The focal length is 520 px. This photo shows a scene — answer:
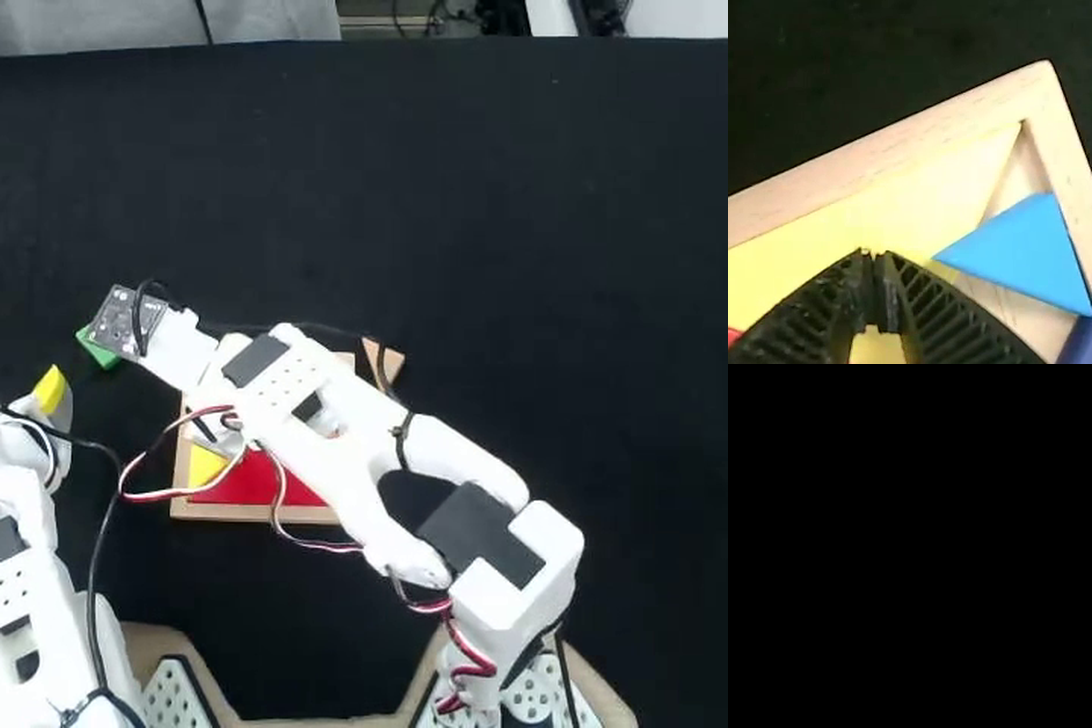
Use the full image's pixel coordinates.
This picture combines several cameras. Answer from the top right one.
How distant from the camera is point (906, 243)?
4.99 inches

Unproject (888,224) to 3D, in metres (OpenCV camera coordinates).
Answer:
(-0.005, 0.010, 0.126)

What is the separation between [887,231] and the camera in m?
0.13

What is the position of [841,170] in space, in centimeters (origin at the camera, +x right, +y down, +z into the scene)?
(-1.6, -0.3, 12.2)

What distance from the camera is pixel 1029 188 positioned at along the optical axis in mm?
130

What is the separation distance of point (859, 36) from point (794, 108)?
0.88 inches

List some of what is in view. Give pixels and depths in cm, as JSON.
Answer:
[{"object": "big yellow triangle", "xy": [899, 210], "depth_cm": 12.5}, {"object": "light blue triangle", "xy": [1021, 251], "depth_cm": 12.7}]

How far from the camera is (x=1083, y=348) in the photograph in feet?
0.44

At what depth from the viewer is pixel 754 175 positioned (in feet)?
0.41

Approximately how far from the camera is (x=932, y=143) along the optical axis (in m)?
0.12

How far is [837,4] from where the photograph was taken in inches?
4.71

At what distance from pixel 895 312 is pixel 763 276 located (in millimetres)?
35

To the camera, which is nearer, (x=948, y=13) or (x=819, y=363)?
(x=819, y=363)

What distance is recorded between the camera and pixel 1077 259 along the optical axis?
13.2cm

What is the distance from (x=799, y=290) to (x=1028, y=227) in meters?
0.06

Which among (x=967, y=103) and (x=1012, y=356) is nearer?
(x=1012, y=356)

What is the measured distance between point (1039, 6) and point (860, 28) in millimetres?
42
